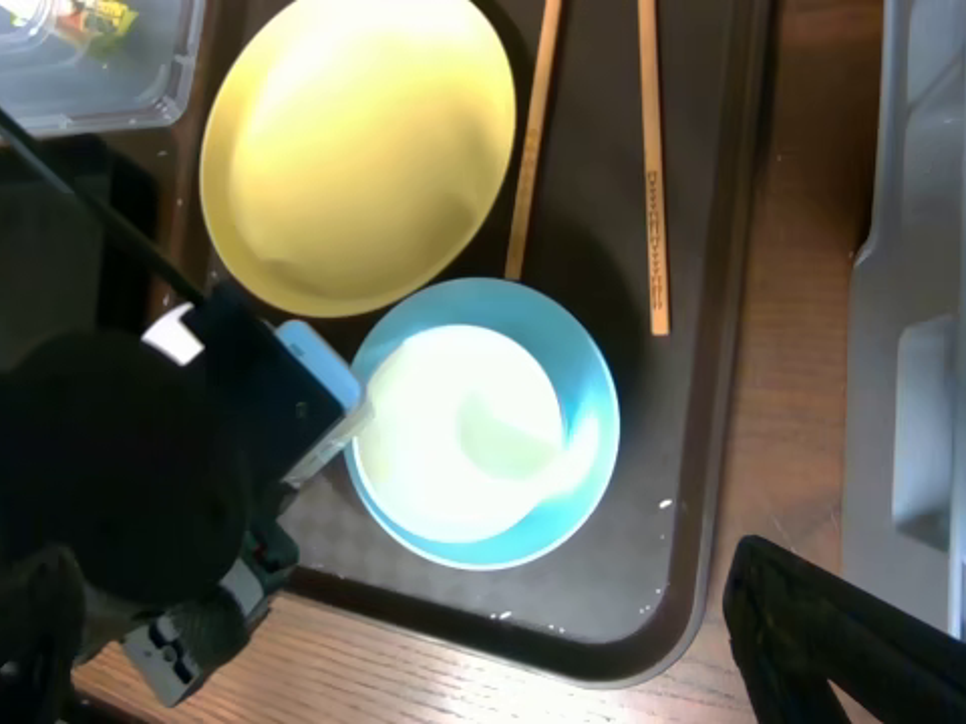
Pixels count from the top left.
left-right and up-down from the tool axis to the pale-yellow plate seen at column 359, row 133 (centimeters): left: 1.9, then up: 3.5
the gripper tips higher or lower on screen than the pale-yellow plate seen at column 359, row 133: lower
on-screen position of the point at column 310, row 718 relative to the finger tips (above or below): below
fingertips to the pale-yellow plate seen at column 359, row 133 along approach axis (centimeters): 30.3
